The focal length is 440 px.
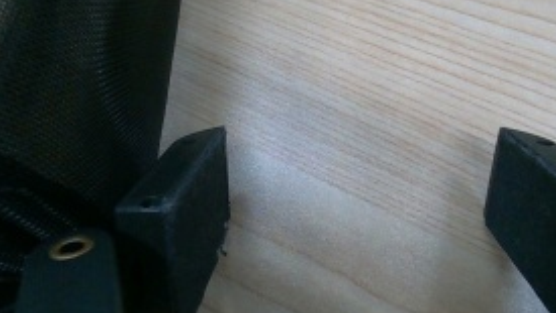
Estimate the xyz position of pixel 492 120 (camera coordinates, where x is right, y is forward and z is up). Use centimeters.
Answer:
(5.8, 11.4, 1.0)

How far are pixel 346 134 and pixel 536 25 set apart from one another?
71 mm

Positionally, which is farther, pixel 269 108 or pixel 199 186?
pixel 269 108

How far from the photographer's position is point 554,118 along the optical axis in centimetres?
11.2

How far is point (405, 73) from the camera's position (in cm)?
12.3

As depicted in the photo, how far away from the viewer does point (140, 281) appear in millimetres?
68

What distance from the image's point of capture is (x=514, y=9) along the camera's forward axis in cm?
13.1

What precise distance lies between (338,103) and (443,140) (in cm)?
3.0

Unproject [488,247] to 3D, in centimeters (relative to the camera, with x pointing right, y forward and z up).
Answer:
(4.9, 9.9, -2.1)

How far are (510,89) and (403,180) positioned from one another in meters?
0.04

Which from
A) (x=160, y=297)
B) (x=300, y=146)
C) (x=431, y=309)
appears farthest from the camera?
(x=300, y=146)

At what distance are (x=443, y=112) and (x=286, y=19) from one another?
0.06 metres

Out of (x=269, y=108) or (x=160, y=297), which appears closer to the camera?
(x=160, y=297)

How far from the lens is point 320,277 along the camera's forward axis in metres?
0.10

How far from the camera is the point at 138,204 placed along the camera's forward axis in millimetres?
67

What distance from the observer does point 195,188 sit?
7.5cm

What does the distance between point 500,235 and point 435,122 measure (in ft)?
0.11

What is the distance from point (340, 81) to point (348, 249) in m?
0.05

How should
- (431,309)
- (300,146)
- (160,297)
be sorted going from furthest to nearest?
1. (300,146)
2. (431,309)
3. (160,297)

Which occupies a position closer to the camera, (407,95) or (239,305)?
(239,305)

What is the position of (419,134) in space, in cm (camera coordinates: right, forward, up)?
(3.8, 11.4, 0.6)

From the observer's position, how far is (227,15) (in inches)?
5.46

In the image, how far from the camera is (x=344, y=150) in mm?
113
